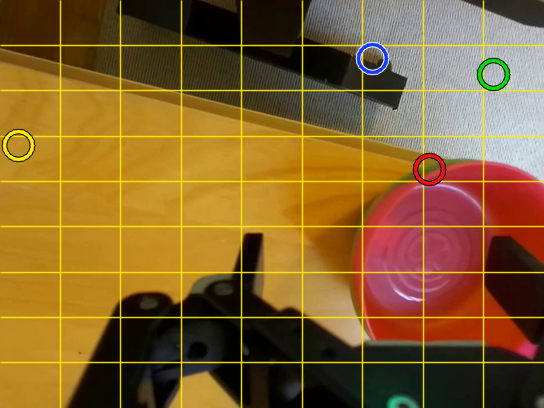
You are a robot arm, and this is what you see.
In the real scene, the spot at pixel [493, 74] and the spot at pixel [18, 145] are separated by 106.0cm, point to point.
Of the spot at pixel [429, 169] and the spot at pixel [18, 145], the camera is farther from the spot at pixel [18, 145].
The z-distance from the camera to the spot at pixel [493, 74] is 99.8cm.
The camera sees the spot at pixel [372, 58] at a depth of 97.8cm.
